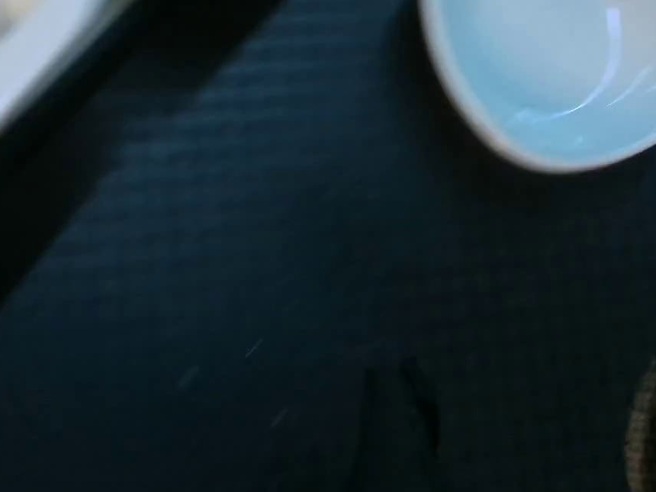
Operator: What's the camera depth reading for point (188,64)?
Robot: approximately 11.5 inches
Operator: what depth is point (90,260) at
Robot: approximately 10.5 inches
Operator: distance from camera to point (637,41)?
Robot: approximately 12.4 inches
